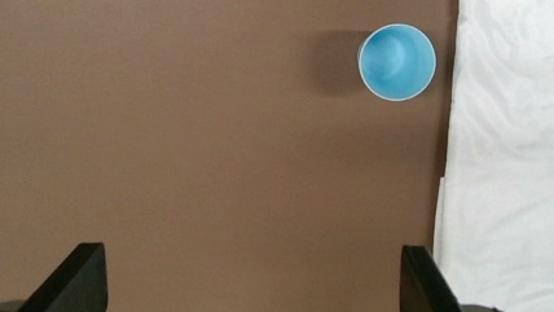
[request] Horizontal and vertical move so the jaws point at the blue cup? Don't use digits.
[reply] Right: five inches / up: two inches
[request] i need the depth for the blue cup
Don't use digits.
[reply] Twenty-two inches
